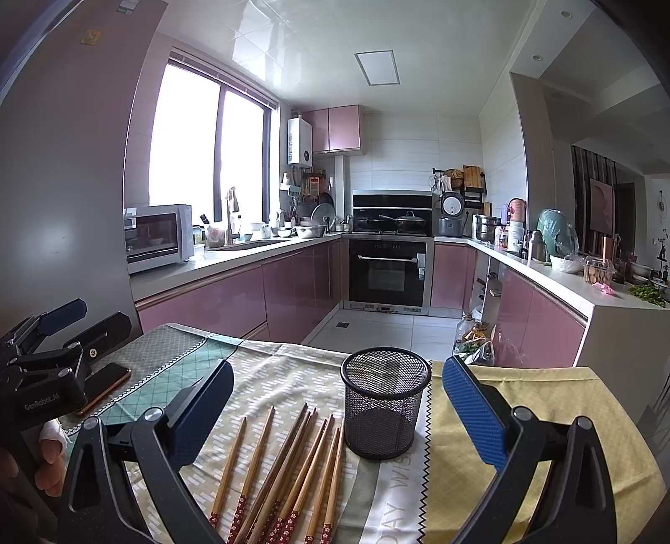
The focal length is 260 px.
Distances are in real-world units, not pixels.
- how far is it the spot at pixel x=302, y=113 to the spot at pixel x=356, y=246
Round it.
- The 3D distance between the spot at pixel x=302, y=113 and the spot at pixel x=356, y=246 comes to 180 cm.
- Locate a patterned cloth with one point.
- x=525, y=399
